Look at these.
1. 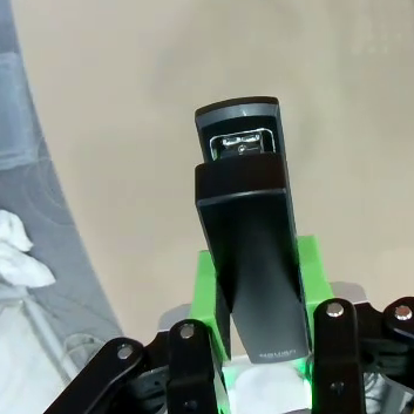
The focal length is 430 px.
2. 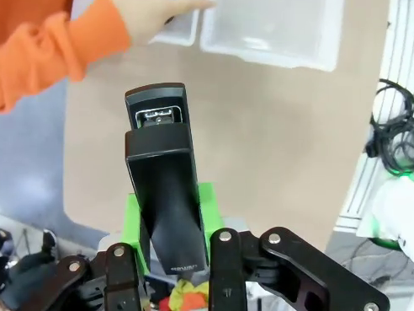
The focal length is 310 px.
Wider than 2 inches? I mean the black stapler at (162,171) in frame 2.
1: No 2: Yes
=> 1
